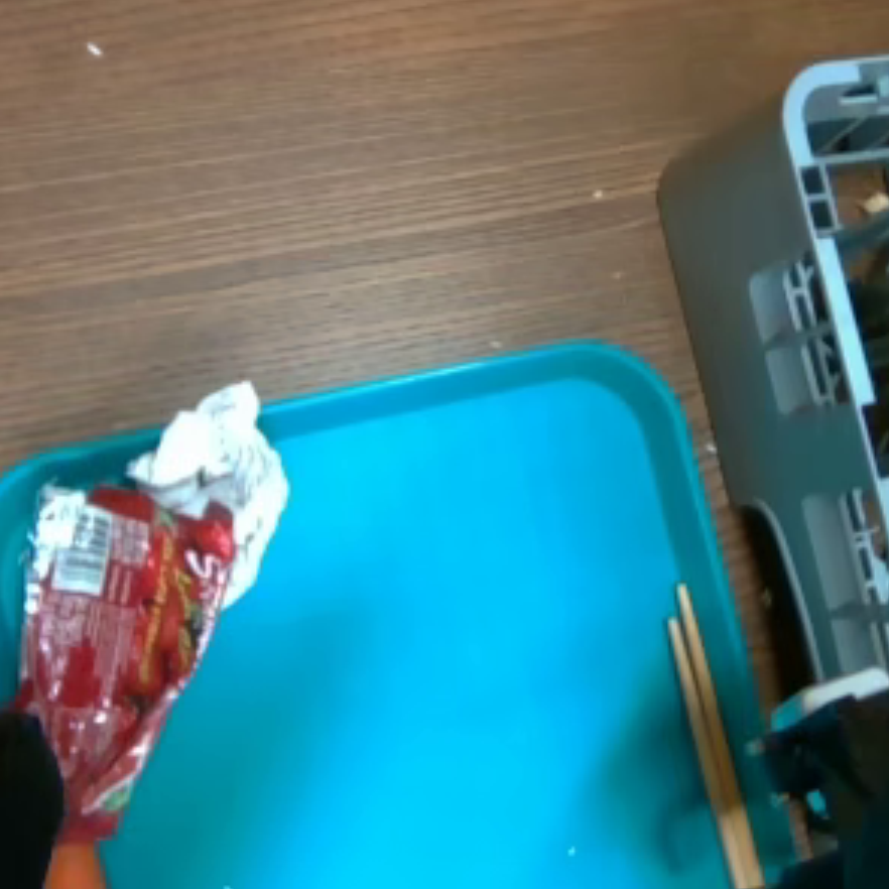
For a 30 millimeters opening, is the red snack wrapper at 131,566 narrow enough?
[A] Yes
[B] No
[B]

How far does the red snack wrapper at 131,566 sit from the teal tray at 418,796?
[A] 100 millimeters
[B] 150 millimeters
[B]

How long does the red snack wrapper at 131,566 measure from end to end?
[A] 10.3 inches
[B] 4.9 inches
[B]

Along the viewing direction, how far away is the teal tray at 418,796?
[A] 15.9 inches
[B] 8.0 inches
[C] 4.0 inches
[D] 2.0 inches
[A]

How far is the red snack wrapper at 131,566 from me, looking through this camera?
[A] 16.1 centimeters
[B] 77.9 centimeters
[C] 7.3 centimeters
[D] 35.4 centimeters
[D]

